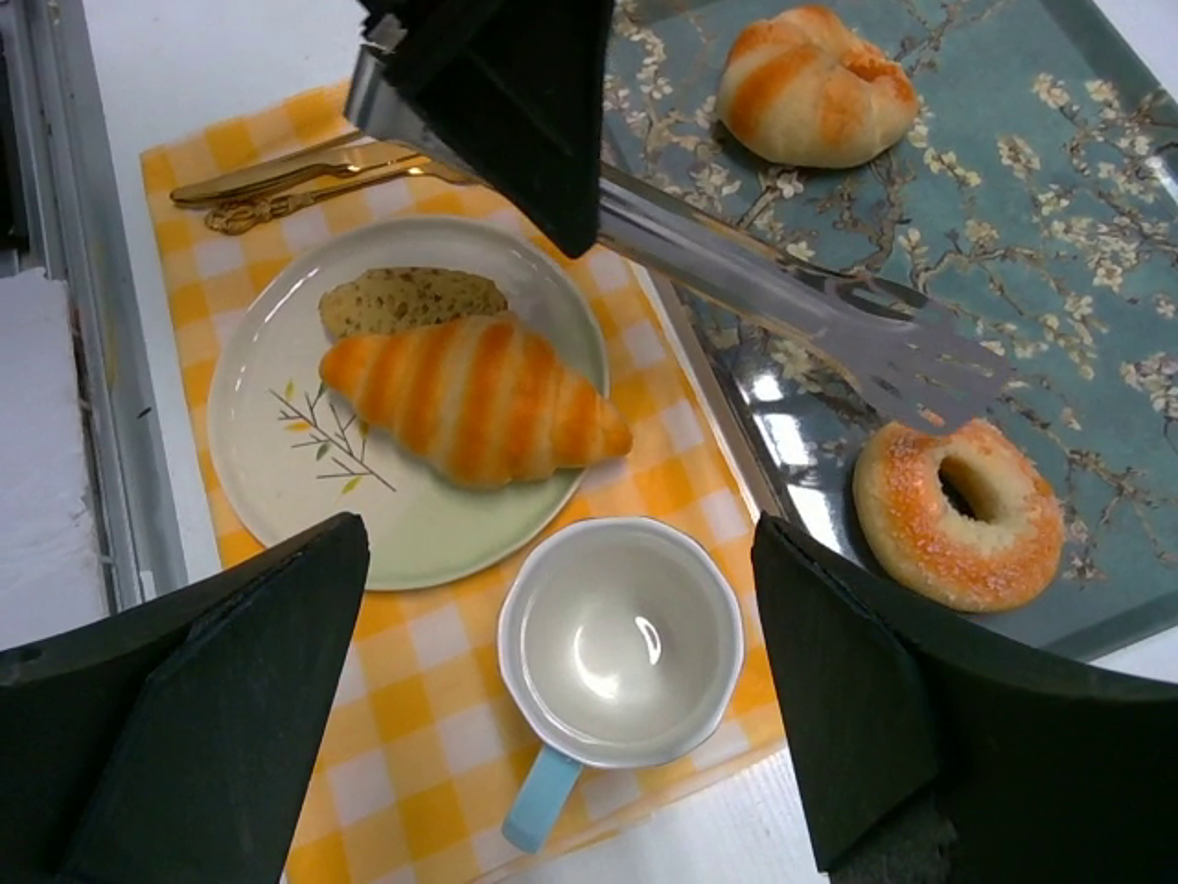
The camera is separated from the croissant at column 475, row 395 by 31.9cm.
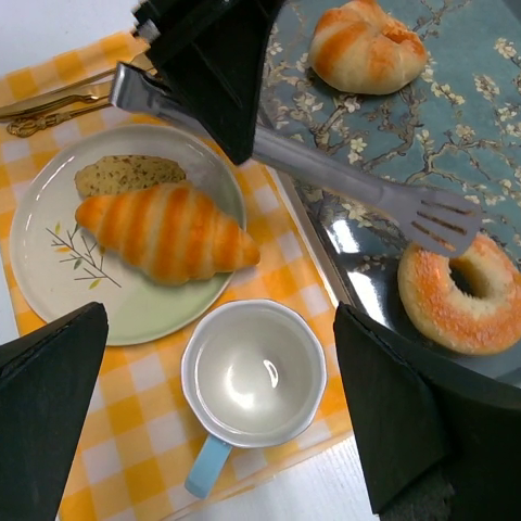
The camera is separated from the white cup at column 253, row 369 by 27.3cm.
